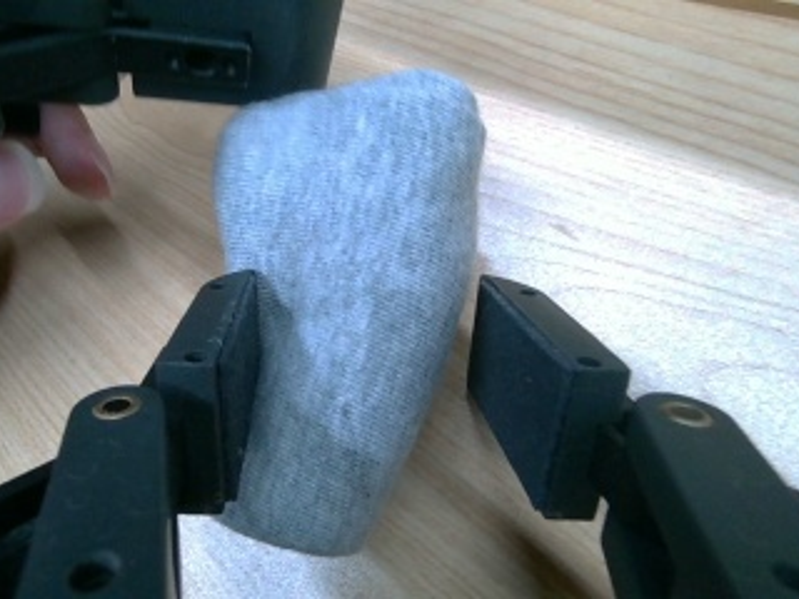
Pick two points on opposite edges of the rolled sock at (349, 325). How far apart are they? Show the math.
Physical span ≈ 7.5 cm
Endpoints: (349, 86), (349, 552)
Apparent span = 552 − 86 = 466 px
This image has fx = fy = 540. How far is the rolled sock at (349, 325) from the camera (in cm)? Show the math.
Depth = focal length × physical span ÷ apparent span = 540 × 7.5 ÷ 466 = 8.7 cm
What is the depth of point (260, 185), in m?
0.091
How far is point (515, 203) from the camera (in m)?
0.125
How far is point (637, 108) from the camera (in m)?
0.125
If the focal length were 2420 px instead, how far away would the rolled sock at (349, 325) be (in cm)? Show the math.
Depth = focal length × physical span ÷ apparent span = 2420 × 7.5 ÷ 466 = 38.9 cm
